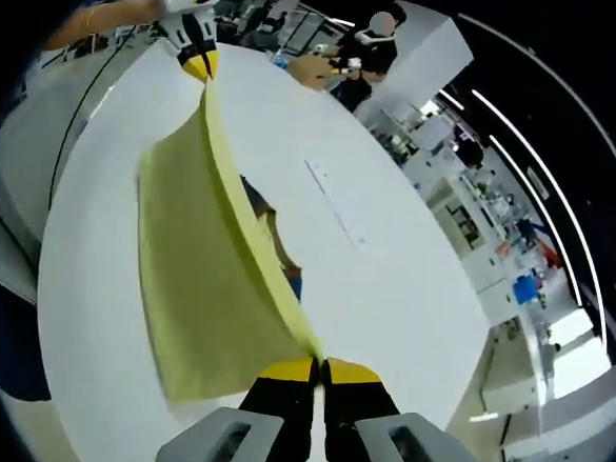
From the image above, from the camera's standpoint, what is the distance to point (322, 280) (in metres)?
0.349

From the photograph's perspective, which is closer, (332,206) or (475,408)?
(332,206)

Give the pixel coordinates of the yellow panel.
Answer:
[194,267]

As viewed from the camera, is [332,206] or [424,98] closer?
[332,206]

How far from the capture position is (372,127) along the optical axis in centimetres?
272.0

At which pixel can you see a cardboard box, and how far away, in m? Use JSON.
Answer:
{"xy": [306, 69], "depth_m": 1.052}

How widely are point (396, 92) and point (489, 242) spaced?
213.9cm

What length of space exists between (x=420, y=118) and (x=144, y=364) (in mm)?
2924

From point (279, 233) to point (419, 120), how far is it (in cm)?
264.2

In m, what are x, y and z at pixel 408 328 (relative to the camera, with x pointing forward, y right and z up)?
(0.372, 0.194, -0.187)

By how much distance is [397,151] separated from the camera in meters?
2.679

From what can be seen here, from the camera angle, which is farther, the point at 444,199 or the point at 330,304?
the point at 444,199

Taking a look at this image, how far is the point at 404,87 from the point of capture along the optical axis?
2.332 meters

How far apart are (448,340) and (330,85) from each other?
1.560 meters

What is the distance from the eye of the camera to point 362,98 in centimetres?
145.4

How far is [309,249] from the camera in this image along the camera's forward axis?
14.68 inches

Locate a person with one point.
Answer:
(365, 55)

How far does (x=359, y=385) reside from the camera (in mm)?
73

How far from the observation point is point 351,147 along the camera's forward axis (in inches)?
30.58

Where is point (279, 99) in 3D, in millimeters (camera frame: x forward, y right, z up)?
(755, -112, 513)
